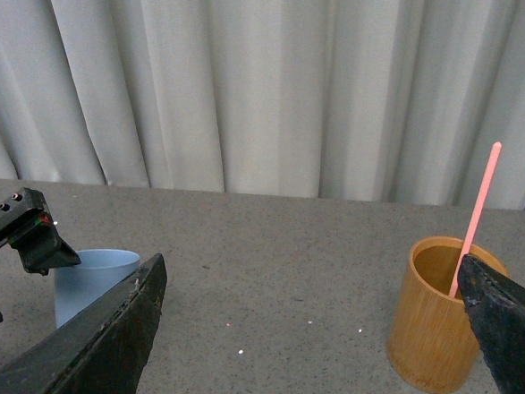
How far the fingers are from the bamboo holder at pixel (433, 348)?
(A) 274 millimetres
(B) 142 millimetres
(A) 274 millimetres
how far forward along the approach axis is the coral-pink chopstick relative to the finger tips
(A) 213 millimetres
(B) 122 millimetres
(A) 213 millimetres
How far do I shift left or right to line up with the coral-pink chopstick?
(A) 188 millimetres right
(B) 188 millimetres left
(A) 188 millimetres right
